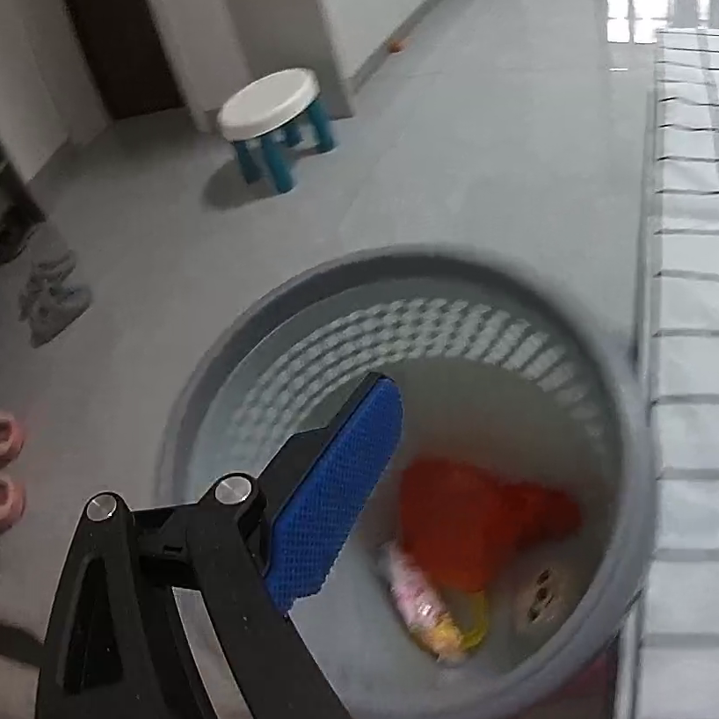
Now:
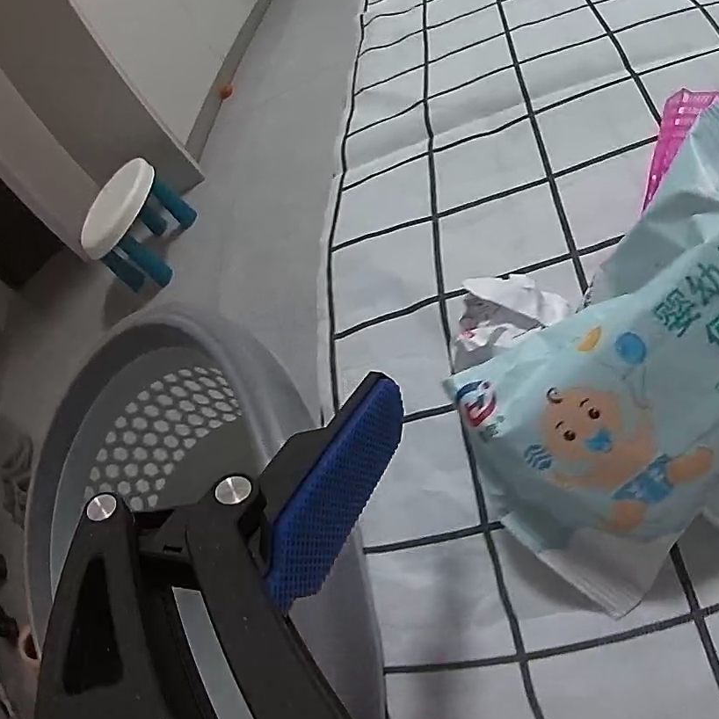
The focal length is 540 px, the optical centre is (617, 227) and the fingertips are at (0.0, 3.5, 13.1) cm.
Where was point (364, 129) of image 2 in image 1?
[676, 192]
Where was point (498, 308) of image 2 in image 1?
out of view
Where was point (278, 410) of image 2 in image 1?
[629, 370]
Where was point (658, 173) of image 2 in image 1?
out of view
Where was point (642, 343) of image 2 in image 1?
out of view
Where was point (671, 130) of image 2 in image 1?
out of view
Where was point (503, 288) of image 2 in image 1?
out of view
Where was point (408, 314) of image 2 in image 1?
[715, 336]
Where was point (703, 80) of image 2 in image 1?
out of view
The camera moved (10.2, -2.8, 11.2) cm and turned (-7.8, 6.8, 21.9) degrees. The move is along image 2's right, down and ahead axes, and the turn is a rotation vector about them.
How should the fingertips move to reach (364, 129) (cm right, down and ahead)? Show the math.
Same point in image 1: (676, 192)
Lens distortion: too large to triangulate
Depth by eye ~ 24.6 cm
Right of the camera ~ -12.7 cm
Down from the camera ~ -4.9 cm
From the fingertips = (right, down, depth) - fingertips = (-12.7, -4.9, 24.6) - (0.0, 3.5, 13.1) = (-12.7, -8.4, 11.5) cm
Between the fingers? no
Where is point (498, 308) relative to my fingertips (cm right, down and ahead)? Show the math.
Same point in image 1: out of view, so can't triangulate
Depth by eye ~ 14.0 cm
Right of the camera = (x - centre x) * depth / focal length = (498 - 617) * 14.0 / 540 = -3.1 cm
Down from the camera = (y - centre y) * depth / focal length = (308 - 227) * 14.0 / 540 = 2.1 cm
From the fingertips = (right, down, depth) - fingertips = (-3.1, 2.1, 14.0) - (0.0, 3.5, 13.1) = (-3.1, -1.4, 0.9) cm
Between the fingers? maybe
